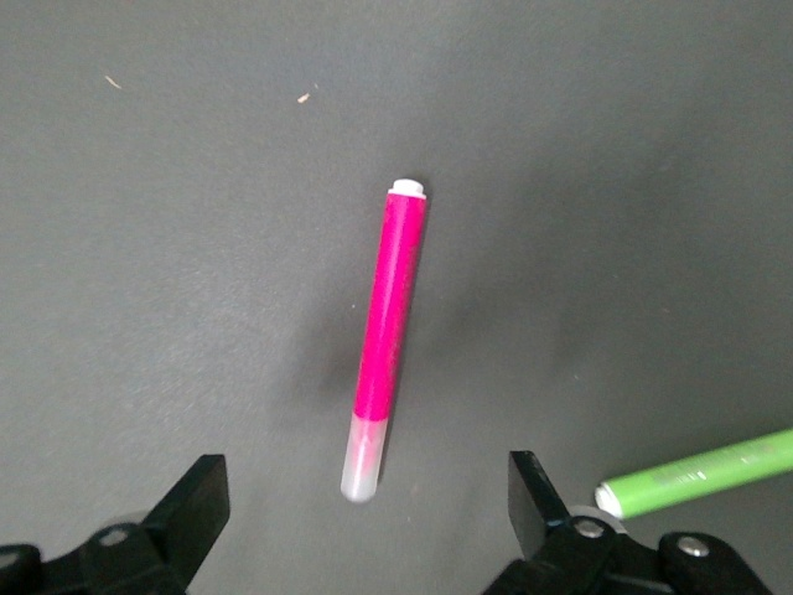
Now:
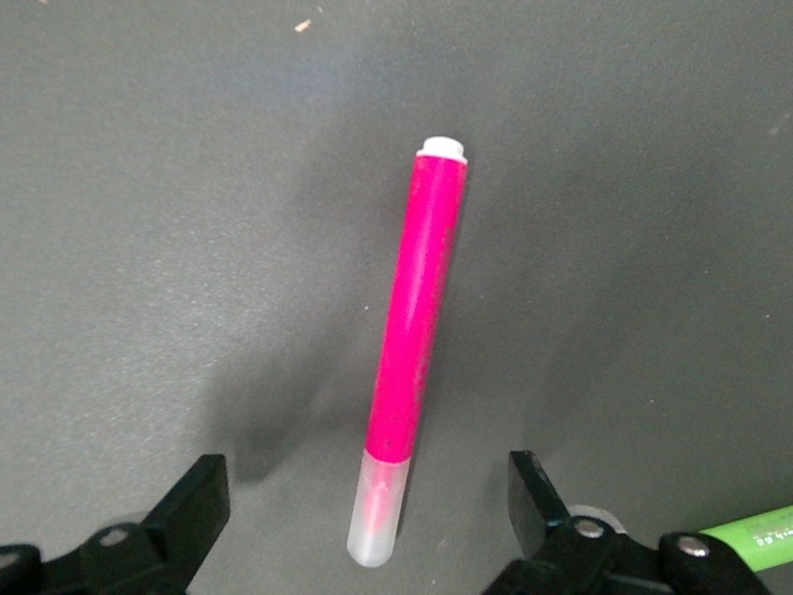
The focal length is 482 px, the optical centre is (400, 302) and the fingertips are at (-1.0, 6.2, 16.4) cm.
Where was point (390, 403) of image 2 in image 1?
[371, 378]
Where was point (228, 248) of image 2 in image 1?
[249, 262]
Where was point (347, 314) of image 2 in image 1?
[339, 311]
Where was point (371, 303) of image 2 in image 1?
[357, 302]
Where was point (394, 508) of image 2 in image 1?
[376, 457]
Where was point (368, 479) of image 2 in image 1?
[355, 434]
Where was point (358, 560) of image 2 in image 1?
[348, 498]
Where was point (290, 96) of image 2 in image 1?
[295, 149]
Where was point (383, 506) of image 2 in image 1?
[367, 455]
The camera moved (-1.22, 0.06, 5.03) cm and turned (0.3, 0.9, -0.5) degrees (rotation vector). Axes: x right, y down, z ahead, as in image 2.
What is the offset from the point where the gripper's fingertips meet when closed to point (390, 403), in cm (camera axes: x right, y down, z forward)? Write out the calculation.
Same point in image 1: (371, 378)
Lens distortion: small
Without the rotation = (371, 378) rotated by (-0.3, -0.9, 0.5) degrees = (363, 380)
Disparity in x = 363 − 390 = -27 px
Pixels from centre = 363 − 400 = -37 px
Depth = (focal length × move right − pixels from centre × move ahead) ÷ disparity = (482 × (-1.22) − (-37) × 5.03) ÷ (-27) = (-588.04 − (-186.11)) ÷ (-27) = -401.93 ÷ (-27) = 14.9 cm
Right of the camera = (x − centre x) × depth ÷ focal length = (390 − 400) × 14.9 ÷ 482 = -0.3 cm
Down from the camera = (y − centre y) × depth ÷ focal length = (403 − 302) × 14.9 ÷ 482 = 3.1 cm
From the fingertips = (right, down, depth) − fingertips = (-0.3, 3.1, 14.9) − (-1.0, 6.2, 16.4) = (0.7, -3.1, -1.5) cm
Would closing now pinch that exact spot? no
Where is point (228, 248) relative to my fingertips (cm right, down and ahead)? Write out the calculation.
Same point in image 1: (249, 262)
Lens distortion: small
Without the rotation = (249, 262) rotated by (-0.3, -0.9, 0.5) degrees = (241, 263)
Disparity in y = 263 − 248 = 15 px
Pixels from centre = 263 − 302 = -39 px
Depth = (focal length × move down − pixels from centre × move ahead) ÷ disparity = (482 × 0.06 − (-39) × 5.03) ÷ 15 = (28.92 − (-196.17)) ÷ 15 = 225.09 ÷ 15 = 15.0 cm
Right of the camera = (x − centre x) × depth ÷ focal length = (228 − 400) × 15.0 ÷ 482 = -5.4 cm
Down from the camera = (y − centre y) × depth ÷ focal length = (248 − 302) × 15.0 ÷ 482 = -1.7 cm
From the fingertips = (right, down, depth) − fingertips = (-5.4, -1.7, 15.0) − (-1.0, 6.2, 16.4) = (-4.4, -7.9, -1.4) cm
Would closing now pinch that exact spot? no
